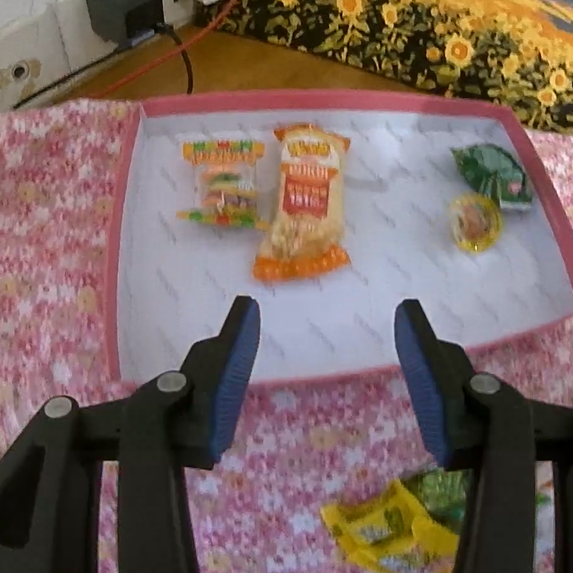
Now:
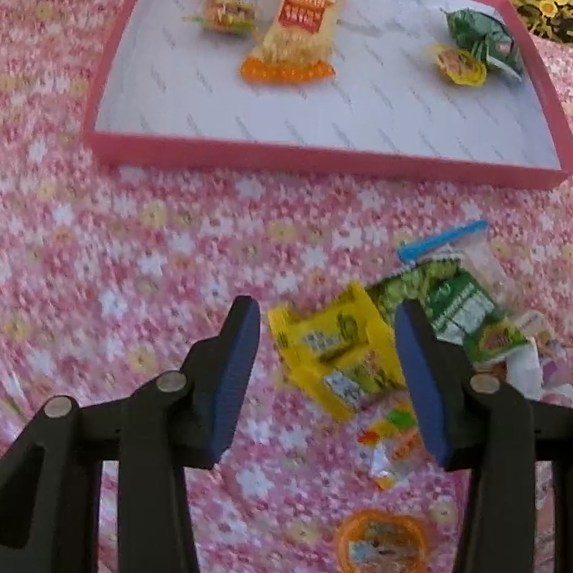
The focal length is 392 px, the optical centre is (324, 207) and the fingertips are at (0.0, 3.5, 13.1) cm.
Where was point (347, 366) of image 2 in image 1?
[398, 553]
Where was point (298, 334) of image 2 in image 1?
[352, 528]
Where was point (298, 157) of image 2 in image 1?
[326, 362]
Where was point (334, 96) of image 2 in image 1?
[351, 281]
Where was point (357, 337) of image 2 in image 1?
[402, 526]
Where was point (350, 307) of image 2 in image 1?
[394, 501]
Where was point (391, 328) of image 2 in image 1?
[431, 518]
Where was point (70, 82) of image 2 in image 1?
[75, 291]
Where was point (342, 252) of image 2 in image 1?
[379, 445]
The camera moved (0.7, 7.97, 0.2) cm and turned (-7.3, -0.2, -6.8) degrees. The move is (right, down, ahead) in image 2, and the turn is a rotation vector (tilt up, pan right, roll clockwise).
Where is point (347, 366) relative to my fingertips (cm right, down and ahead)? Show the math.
Same point in image 1: (398, 553)
Lens distortion: too large to triangulate
Estimated depth: about 13.8 cm
Right of the camera: about 0.9 cm
Down from the camera: about 6.0 cm
Offset = (right, down, depth) - fingertips = (0.9, 6.0, 13.8) - (0.0, 3.5, 13.1) = (0.9, 2.5, 0.7) cm
If I closed now, would that point be between the fingertips? no
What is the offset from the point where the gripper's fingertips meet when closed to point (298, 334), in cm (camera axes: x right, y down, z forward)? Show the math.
Same point in image 1: (352, 528)
Lens distortion: too large to triangulate
Estimated depth: about 15.1 cm
Right of the camera: about -1.0 cm
Down from the camera: about 5.1 cm
Offset = (right, down, depth) - fingertips = (-1.0, 5.1, 15.1) - (0.0, 3.5, 13.1) = (-1.0, 1.6, 2.0) cm
If I closed now, would that point be between the fingertips? no
